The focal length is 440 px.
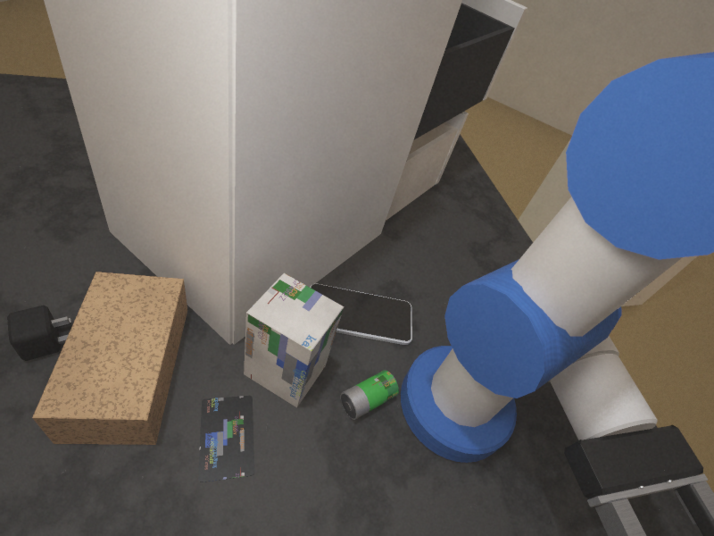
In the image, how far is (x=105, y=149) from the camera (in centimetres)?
47.3

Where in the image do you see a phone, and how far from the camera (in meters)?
(371,314), 0.596 meters

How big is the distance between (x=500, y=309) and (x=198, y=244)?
29.8 cm

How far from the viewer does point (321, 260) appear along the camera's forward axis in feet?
1.936

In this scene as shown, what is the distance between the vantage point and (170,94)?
0.340 meters

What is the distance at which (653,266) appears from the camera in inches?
11.01

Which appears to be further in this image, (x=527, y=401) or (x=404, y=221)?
(x=404, y=221)

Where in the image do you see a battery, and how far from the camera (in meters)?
[369,394], 0.491 meters

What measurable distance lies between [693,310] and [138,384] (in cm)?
225.3

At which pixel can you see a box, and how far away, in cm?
[289, 338], 40.9 cm

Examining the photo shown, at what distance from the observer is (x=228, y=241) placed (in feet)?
1.313

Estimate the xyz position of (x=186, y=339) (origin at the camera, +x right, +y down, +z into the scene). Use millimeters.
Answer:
(-205, 85, 523)

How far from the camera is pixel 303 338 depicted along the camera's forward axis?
412mm

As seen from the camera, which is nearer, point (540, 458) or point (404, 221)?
point (540, 458)

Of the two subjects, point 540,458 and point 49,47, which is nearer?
point 540,458

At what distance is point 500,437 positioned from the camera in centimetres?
48.7

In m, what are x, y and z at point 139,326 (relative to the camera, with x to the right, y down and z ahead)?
(-0.226, 0.061, 0.452)

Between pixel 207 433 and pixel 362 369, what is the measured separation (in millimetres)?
193

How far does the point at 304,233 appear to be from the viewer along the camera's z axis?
503 millimetres

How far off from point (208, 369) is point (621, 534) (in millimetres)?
433
